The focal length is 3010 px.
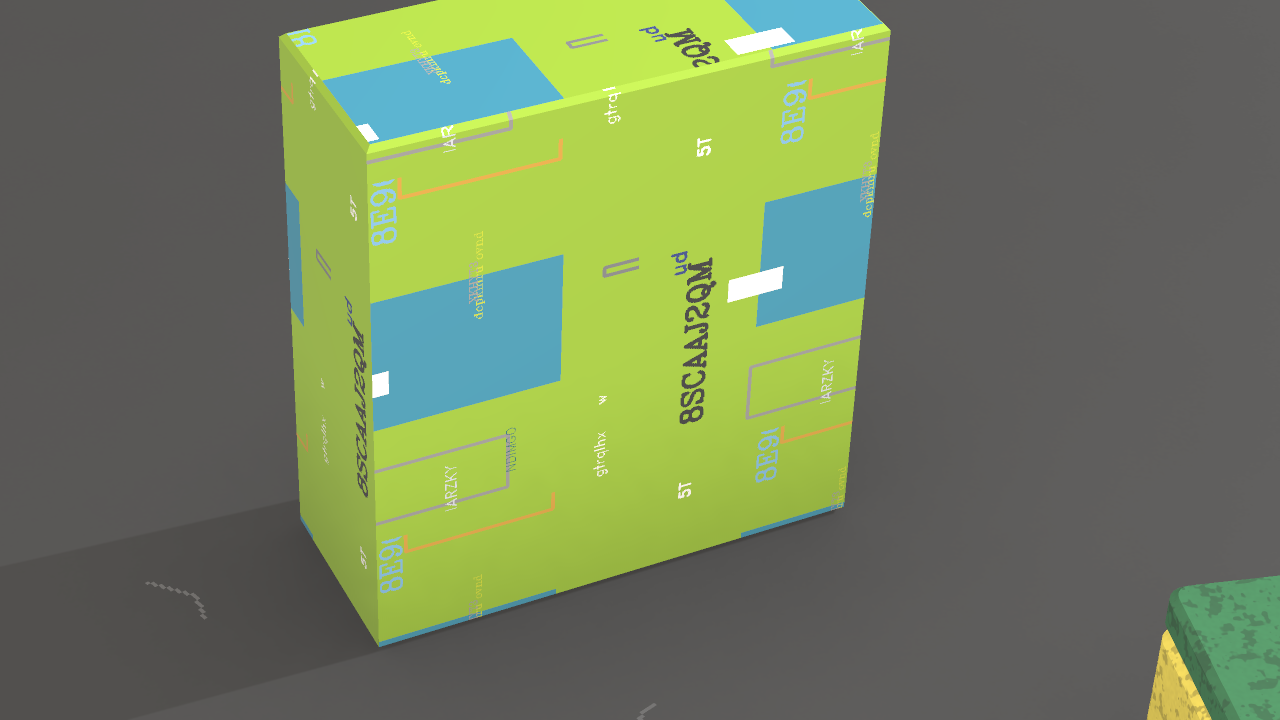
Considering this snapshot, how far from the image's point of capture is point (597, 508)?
43.2 cm

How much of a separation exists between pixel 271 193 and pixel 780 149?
13.8 cm

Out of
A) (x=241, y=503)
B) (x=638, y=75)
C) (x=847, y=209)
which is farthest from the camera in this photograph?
(x=241, y=503)

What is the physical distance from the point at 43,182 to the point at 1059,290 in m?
0.175

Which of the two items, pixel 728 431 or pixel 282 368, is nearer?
pixel 728 431

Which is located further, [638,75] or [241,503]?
[241,503]

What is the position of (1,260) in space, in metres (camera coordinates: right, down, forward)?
(-0.106, -0.017, 0.501)

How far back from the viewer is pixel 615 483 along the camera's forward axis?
0.431 meters

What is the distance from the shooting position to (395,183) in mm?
382

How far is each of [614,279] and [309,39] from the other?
2.06 inches

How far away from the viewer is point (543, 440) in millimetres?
420

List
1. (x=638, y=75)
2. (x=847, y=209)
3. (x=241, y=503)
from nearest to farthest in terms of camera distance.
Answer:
(x=638, y=75) < (x=847, y=209) < (x=241, y=503)

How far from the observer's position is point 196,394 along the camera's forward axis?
1.556 feet

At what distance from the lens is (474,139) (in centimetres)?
38.4

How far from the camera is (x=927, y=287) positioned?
1.653 feet

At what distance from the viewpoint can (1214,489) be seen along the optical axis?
1.522 feet

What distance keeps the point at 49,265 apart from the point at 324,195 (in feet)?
0.384

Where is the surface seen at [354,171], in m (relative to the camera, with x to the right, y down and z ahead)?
(-0.036, -0.024, 0.384)

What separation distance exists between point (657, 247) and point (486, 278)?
2.6 centimetres

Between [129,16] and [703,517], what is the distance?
18.2cm

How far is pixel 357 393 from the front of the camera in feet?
1.334

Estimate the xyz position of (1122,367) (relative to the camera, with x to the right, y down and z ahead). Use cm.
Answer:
(7.8, 0.1, 48.8)

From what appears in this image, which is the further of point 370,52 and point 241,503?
point 241,503
